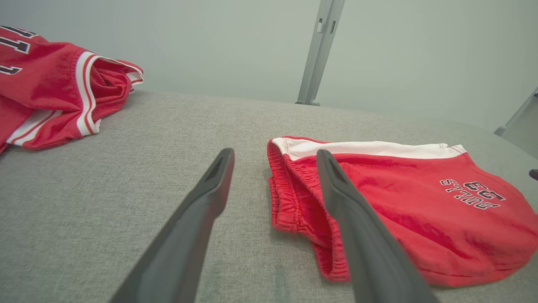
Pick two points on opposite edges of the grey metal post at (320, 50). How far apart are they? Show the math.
Physical span ≈ 6.9 cm
Edge pixels: (309, 48), (329, 53)
Apparent span = √((329 − 309)² + (53 − 48)²) = 21 px
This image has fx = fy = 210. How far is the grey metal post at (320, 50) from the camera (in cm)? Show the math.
Distance = focal length × physical span / apparent span = 210 × 6.9 / 21 = 69.0 cm
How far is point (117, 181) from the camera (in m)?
0.196
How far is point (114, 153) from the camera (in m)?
0.224
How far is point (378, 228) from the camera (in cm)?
6.4
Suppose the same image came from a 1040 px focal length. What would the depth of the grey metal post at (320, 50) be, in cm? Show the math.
Distance = focal length × physical span / apparent span = 1040 × 6.9 / 21 = 341.7 cm
